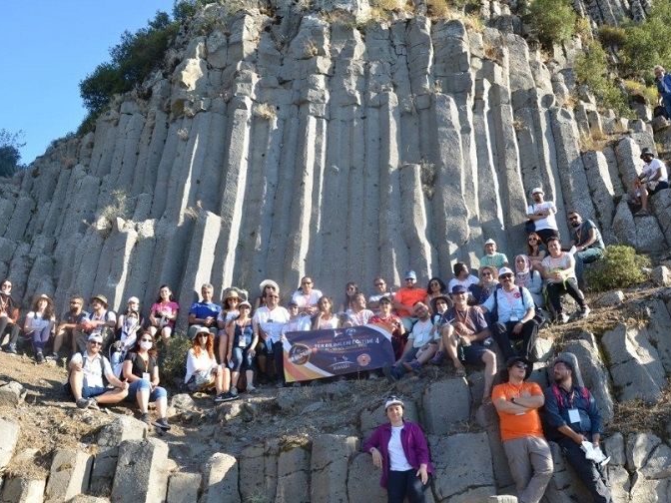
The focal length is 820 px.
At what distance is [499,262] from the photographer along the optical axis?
15101mm

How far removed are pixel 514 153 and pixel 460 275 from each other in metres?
4.78

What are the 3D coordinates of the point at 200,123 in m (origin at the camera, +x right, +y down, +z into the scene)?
(-3.22, -3.05, 19.40)

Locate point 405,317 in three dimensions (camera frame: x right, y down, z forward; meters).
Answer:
(1.21, 1.14, 14.06)

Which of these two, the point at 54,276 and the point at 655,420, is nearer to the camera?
the point at 655,420

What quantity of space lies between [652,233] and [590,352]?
6.46 meters

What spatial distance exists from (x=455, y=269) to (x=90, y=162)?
1139cm

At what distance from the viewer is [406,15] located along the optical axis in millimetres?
21233

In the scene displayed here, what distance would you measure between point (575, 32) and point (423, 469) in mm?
18796

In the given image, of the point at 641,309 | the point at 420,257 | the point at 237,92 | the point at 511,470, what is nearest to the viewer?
the point at 511,470

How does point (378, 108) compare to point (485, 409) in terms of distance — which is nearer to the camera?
point (485, 409)

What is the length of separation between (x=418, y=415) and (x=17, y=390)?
598 cm

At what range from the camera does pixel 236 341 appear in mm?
13738

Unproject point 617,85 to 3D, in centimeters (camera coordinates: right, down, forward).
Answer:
(809, -477, 2345)

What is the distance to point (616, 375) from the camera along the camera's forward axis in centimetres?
1115

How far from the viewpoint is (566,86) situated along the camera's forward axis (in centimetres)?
2117

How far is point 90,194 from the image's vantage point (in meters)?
20.0

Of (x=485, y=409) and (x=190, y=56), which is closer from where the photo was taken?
(x=485, y=409)

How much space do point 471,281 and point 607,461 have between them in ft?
16.8

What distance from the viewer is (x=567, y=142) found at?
1838 centimetres

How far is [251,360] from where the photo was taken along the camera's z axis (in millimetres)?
13709

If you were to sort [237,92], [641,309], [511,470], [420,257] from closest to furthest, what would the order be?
[511,470], [641,309], [420,257], [237,92]

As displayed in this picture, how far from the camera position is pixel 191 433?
1235 cm
